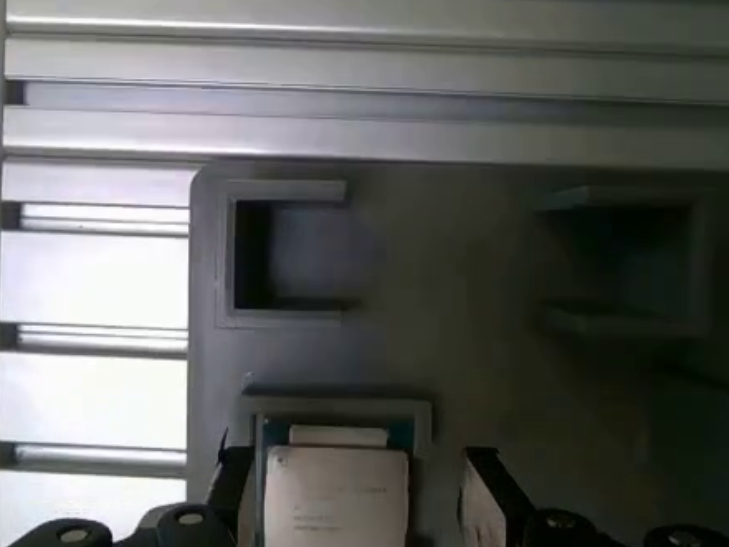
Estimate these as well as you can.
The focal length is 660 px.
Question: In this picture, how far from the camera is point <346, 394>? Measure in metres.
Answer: 0.204 m

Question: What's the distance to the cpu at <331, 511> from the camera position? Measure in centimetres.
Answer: 19.1 cm

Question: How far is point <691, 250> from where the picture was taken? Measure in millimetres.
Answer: 173 mm

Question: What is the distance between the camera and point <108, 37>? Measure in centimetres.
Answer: 20.2 cm

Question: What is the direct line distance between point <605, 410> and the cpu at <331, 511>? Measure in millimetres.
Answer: 91 mm

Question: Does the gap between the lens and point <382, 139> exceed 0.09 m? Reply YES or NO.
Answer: YES

